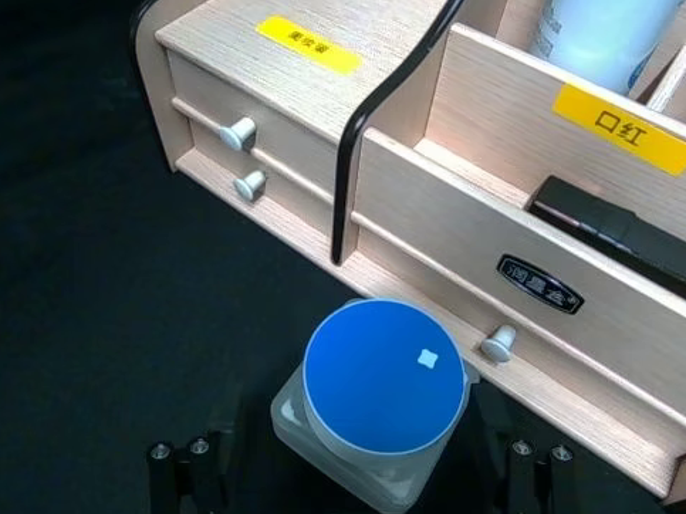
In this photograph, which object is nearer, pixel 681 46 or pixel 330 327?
pixel 330 327

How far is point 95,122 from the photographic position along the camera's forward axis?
315 millimetres

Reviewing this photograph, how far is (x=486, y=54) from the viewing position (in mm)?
210

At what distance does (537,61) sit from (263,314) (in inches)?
6.06

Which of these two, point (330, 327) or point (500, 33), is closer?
point (330, 327)

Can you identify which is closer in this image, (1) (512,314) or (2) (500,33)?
(1) (512,314)

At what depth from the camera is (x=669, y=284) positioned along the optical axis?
20.6cm

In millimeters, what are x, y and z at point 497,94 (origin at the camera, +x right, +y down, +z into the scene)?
(61, -64, 218)

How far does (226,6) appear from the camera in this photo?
24.7 centimetres

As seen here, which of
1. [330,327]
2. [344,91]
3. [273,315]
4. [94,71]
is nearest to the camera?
[330,327]

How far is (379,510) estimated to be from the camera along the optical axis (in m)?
0.203

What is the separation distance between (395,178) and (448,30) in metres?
0.063

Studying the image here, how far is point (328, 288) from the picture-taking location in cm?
26.3

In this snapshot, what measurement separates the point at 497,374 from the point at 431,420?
0.239 ft

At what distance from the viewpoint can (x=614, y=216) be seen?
0.704 ft

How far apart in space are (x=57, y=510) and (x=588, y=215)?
0.227 meters

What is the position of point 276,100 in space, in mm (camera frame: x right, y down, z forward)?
(-26, -62, 215)

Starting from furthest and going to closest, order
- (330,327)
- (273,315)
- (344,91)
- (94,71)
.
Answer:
(94,71) > (273,315) > (344,91) > (330,327)

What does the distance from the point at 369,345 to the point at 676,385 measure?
10.0 centimetres

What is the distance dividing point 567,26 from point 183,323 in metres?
0.196

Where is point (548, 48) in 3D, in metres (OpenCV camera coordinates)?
(0.078, -0.079, 0.208)

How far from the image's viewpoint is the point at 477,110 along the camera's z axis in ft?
0.754

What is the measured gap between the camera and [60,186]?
0.945ft
